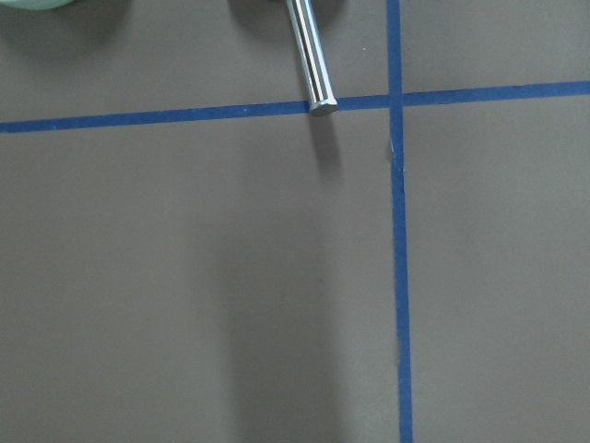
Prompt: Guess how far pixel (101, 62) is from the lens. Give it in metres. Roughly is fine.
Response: approx. 0.36m

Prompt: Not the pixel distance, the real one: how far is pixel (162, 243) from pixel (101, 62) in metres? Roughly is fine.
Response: approx. 0.16m

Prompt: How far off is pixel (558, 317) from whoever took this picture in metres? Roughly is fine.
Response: approx. 0.31m

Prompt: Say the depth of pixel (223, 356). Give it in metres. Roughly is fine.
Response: approx. 0.35m

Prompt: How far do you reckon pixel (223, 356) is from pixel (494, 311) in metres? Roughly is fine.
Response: approx. 0.21m

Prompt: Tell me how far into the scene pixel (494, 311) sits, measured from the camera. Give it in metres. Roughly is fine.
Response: approx. 0.32m

